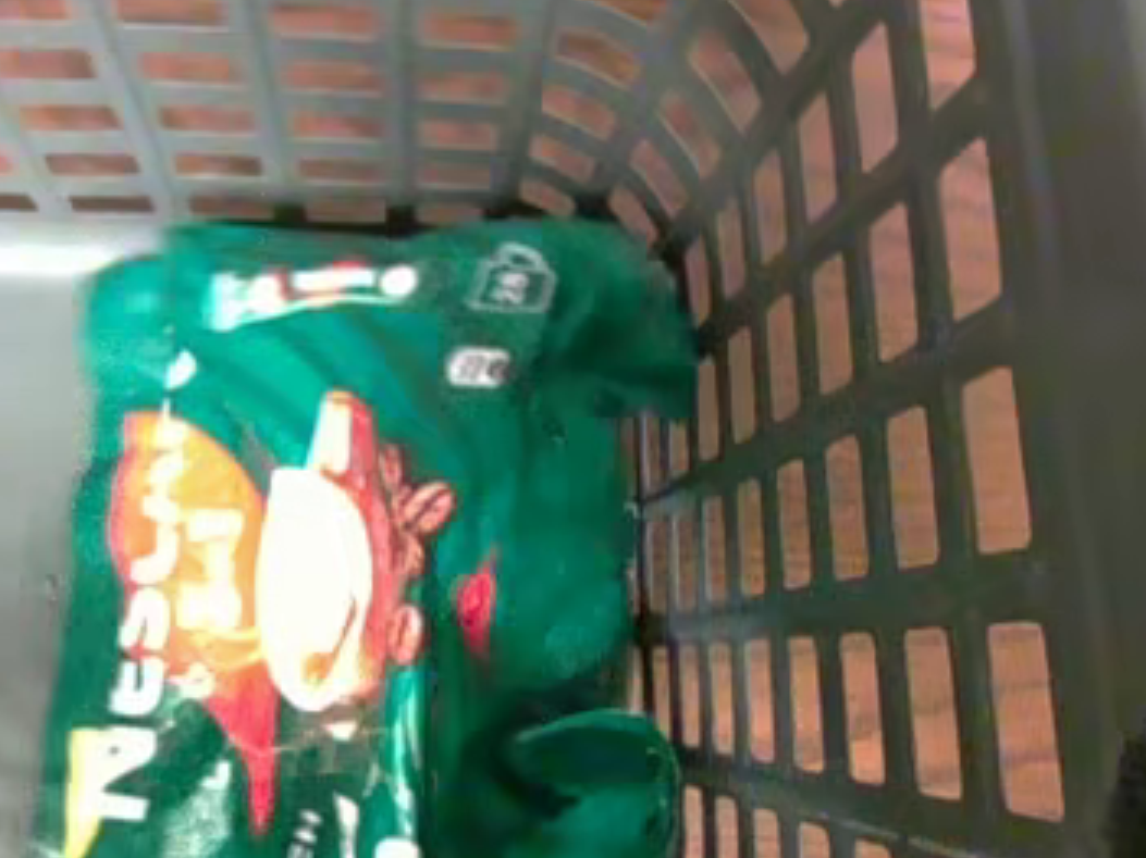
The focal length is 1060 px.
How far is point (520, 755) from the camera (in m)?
0.24
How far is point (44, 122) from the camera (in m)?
0.29
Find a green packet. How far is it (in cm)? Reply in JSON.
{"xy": [357, 817], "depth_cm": 23.2}
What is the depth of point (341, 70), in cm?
27.1
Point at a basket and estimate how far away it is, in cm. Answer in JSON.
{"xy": [1046, 494], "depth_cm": 13.8}
